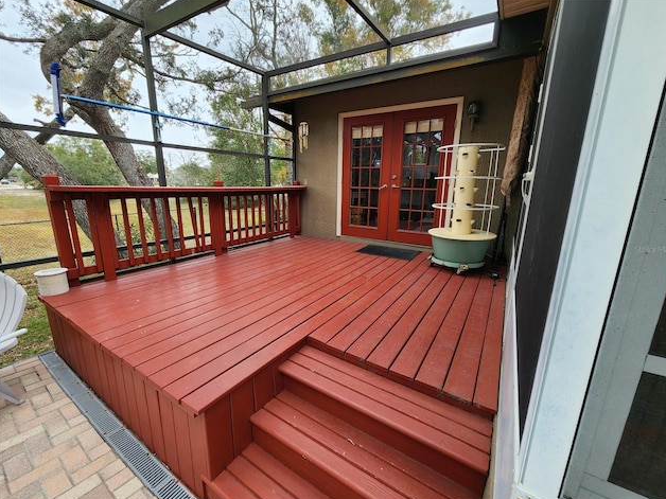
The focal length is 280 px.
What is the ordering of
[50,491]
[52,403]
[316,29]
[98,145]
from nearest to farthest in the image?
[50,491], [52,403], [316,29], [98,145]

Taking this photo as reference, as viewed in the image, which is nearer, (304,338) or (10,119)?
(304,338)

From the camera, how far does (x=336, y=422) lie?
56.2 inches

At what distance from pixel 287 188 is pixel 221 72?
492 cm

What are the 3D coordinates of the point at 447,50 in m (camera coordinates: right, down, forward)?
(1.37, -2.40, 3.33)

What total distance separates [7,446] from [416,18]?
5120 mm

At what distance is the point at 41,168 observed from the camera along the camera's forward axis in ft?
15.6

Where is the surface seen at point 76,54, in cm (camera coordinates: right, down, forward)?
(-517, -394, 563)

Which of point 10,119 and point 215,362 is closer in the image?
point 215,362

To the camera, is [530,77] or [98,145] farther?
[98,145]

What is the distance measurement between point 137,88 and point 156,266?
589 cm

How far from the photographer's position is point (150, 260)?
2994 mm

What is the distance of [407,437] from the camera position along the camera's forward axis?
1.22 metres

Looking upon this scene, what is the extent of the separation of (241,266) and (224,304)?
41.7 inches

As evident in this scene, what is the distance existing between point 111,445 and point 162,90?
780 cm

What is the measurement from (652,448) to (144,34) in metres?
4.75

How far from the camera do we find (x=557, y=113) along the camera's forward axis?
909mm

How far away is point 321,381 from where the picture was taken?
150cm

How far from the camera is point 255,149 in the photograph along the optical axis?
9.61 metres

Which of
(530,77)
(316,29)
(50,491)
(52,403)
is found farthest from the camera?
(316,29)

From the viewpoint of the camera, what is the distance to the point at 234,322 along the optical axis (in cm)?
193

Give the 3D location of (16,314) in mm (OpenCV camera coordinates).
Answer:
(-2288, 468, 2022)

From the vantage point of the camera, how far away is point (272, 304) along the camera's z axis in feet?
7.35
